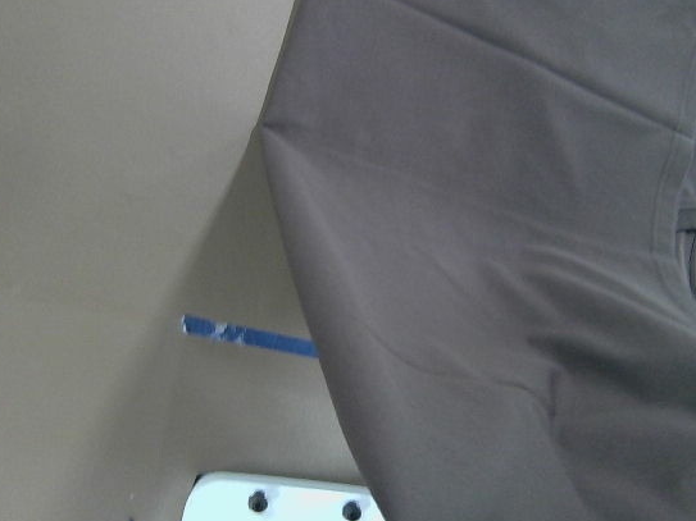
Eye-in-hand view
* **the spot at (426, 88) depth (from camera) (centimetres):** 39
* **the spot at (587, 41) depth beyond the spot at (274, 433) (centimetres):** 7
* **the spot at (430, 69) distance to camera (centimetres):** 39
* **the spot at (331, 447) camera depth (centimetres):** 37
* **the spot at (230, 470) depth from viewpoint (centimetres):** 35
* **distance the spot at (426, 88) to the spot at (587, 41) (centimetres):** 14
